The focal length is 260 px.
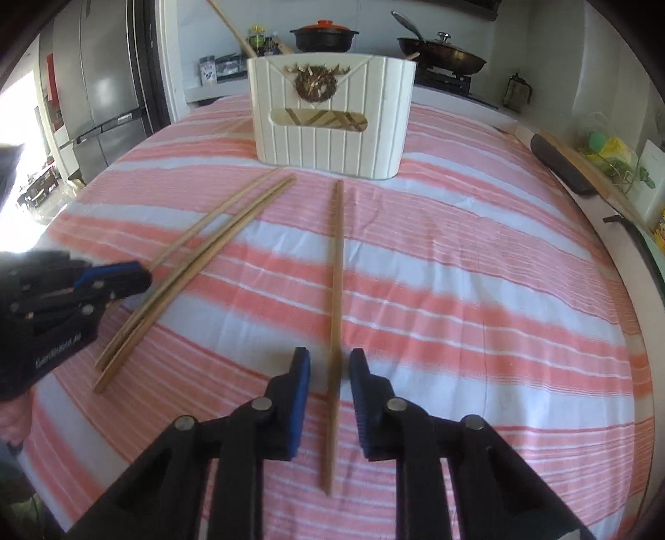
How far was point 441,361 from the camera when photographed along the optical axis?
0.126m

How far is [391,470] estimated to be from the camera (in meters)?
0.092

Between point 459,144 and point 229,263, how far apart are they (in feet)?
1.282

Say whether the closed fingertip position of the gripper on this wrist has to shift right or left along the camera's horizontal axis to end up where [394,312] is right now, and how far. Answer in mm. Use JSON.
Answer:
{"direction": "right", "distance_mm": 38}

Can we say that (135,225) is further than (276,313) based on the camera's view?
Yes

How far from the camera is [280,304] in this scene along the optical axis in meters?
0.146

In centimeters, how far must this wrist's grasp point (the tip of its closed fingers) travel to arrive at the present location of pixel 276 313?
3.9

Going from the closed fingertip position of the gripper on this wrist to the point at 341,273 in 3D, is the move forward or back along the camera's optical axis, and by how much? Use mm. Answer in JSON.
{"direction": "forward", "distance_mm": 32}

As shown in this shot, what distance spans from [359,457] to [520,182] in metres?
0.395

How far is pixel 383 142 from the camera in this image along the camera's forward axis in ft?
0.661

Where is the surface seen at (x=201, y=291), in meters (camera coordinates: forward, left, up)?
(0.149, 0.081, -0.003)

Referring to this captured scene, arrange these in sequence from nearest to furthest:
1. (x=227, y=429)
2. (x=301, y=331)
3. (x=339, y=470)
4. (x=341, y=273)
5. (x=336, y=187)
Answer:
(x=227, y=429)
(x=339, y=470)
(x=301, y=331)
(x=341, y=273)
(x=336, y=187)

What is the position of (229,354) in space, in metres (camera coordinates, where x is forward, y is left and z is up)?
(0.125, 0.052, -0.036)

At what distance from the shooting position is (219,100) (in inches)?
21.60

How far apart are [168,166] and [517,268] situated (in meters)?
0.414

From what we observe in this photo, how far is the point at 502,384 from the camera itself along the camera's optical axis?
0.114 metres

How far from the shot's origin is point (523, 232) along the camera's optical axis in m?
0.199

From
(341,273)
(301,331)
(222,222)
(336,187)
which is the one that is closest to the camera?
(301,331)

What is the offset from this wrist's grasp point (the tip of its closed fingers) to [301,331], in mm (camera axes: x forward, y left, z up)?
(7, 15, 12)

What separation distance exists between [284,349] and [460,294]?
4.57 inches

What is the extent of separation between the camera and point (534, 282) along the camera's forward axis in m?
0.160

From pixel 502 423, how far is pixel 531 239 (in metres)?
0.190

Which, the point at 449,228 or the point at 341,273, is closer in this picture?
the point at 341,273

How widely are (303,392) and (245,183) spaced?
8.21 inches

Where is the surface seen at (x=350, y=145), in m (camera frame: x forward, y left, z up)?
(0.212, -0.020, 0.132)

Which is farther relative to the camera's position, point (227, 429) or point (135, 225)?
point (135, 225)

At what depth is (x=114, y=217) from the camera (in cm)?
20.7
